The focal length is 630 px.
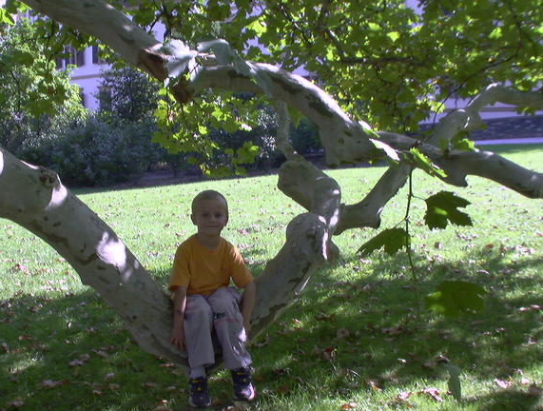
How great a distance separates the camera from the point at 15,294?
7.29m

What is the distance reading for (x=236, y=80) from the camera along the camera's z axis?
3.03 m

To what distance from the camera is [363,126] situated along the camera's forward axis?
104 inches

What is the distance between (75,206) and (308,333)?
332cm

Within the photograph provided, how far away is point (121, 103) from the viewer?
1019 inches

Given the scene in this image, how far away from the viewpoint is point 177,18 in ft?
18.1

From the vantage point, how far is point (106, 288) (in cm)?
287

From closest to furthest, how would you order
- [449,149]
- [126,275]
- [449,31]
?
1. [126,275]
2. [449,149]
3. [449,31]

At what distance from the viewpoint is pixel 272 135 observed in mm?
21581

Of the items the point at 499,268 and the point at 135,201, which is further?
the point at 135,201

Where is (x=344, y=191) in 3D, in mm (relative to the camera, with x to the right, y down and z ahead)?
(1657, -311, 14470)

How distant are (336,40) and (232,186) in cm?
1196

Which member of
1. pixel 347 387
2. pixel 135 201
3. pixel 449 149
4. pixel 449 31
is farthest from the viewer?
pixel 135 201

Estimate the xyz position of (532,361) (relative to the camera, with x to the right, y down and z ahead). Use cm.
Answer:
(196, 118, 486)

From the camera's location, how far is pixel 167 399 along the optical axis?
444cm

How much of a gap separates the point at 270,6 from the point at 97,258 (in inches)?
161

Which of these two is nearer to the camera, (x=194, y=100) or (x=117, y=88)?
(x=194, y=100)

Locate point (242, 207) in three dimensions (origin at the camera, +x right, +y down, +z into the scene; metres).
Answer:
(-0.60, 0.05, 13.12)

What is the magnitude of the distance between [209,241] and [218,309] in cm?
50

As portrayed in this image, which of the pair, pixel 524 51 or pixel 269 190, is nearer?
pixel 524 51

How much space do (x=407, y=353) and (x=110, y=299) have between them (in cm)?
295

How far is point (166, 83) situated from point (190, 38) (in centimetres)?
372

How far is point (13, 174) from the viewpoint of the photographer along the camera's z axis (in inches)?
98.7
